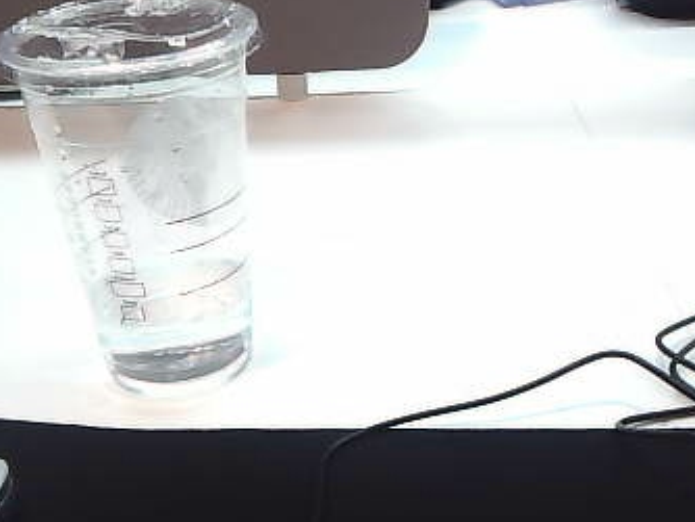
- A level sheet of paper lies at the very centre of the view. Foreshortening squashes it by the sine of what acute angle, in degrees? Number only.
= 28
